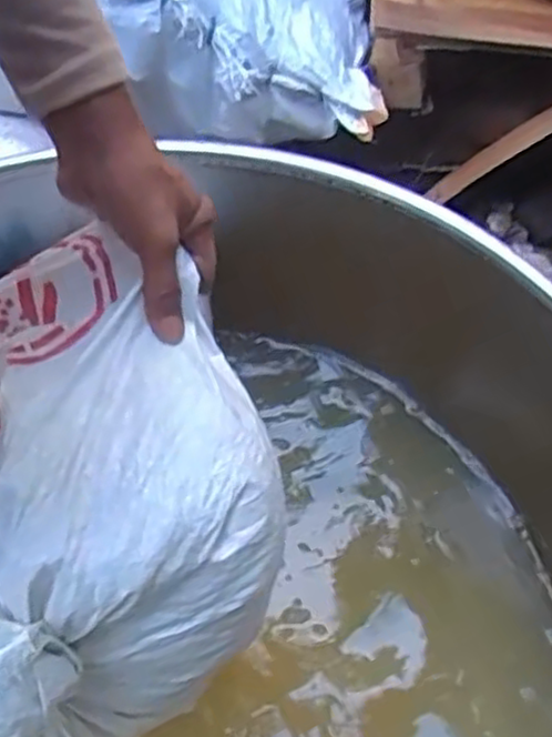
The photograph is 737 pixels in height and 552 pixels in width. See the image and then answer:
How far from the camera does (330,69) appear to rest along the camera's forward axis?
1293 mm

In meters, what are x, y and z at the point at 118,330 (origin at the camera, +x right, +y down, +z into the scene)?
(-0.098, -0.022, 0.480)

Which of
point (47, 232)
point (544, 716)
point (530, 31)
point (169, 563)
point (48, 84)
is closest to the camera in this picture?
point (169, 563)

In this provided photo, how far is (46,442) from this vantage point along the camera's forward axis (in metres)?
0.42

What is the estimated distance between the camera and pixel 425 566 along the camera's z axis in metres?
0.76

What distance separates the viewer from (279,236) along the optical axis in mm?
1095

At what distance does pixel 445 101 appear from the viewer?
1547 mm

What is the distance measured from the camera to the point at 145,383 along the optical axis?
45.6cm

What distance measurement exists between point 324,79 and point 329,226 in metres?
0.36

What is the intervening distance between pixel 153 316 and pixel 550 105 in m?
1.21

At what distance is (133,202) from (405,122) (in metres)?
1.24

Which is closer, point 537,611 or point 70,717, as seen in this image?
point 70,717

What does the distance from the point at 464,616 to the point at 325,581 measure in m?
0.14

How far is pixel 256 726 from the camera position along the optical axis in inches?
25.61

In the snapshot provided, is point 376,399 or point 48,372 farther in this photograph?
point 376,399

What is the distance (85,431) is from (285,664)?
1.253ft

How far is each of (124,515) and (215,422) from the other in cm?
7.7

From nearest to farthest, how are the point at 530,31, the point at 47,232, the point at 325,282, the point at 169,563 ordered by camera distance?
the point at 169,563
the point at 47,232
the point at 325,282
the point at 530,31

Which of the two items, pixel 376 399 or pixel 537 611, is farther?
pixel 376 399

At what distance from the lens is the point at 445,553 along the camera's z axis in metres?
0.77

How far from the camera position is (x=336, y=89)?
51.06 inches

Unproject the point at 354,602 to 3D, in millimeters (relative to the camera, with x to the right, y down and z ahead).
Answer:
(77, 232, 747)

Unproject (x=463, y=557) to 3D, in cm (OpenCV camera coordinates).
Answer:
(18.9, 19.2, 76.7)
